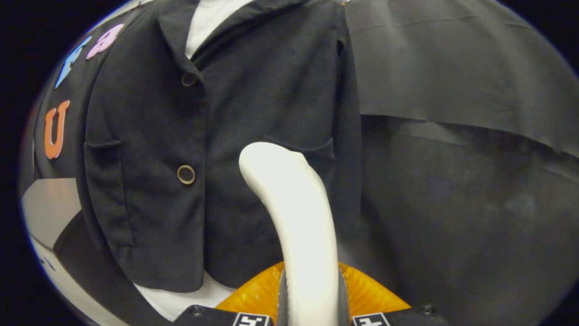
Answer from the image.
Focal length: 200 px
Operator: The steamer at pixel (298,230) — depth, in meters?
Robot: Roughly 0.109 m.
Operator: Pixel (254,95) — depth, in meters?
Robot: Roughly 0.192 m.
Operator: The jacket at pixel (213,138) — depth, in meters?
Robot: Roughly 0.188 m.
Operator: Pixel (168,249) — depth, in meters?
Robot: Roughly 0.177 m.
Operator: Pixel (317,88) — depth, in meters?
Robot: Roughly 0.212 m.
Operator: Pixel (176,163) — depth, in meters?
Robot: Roughly 0.174 m.
